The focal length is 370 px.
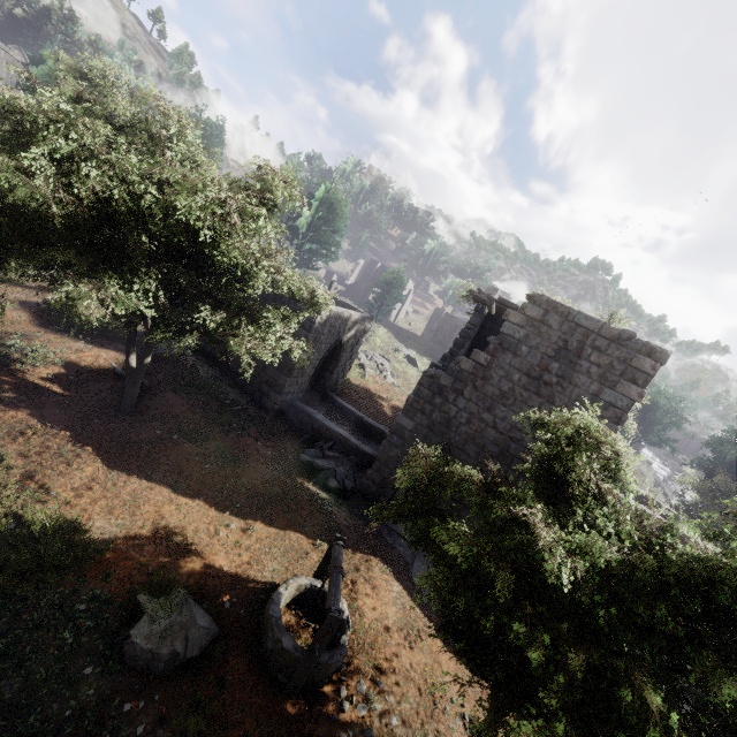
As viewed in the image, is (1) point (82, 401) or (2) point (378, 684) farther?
(1) point (82, 401)

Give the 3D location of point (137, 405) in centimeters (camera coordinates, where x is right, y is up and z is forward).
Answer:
(-724, -117, 1155)

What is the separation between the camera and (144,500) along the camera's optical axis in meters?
8.94

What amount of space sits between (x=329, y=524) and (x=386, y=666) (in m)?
4.11

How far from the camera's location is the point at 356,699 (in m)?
7.52

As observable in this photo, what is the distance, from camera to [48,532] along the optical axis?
7066mm

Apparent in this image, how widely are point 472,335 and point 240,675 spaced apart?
13559mm

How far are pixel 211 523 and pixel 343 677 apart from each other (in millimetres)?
4667

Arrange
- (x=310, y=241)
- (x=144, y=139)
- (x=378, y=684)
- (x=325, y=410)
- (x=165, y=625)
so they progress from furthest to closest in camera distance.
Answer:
(x=310, y=241), (x=325, y=410), (x=144, y=139), (x=378, y=684), (x=165, y=625)

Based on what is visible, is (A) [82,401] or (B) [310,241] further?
(B) [310,241]

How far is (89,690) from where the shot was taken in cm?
593

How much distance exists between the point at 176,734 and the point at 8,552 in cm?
449

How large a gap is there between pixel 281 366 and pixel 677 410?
38396 mm

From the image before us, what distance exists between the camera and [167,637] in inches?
264

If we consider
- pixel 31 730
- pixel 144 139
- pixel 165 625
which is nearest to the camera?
pixel 31 730

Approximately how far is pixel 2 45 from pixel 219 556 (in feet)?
133

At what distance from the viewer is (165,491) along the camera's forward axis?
948 centimetres

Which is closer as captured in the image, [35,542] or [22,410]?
[35,542]

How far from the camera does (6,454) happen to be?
8406mm

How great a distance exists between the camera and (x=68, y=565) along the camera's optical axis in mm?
7148

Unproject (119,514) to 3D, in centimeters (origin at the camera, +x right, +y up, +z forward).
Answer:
(-567, -331, 838)

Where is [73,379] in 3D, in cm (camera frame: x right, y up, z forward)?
(-945, -35, 1179)

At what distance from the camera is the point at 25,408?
10016mm
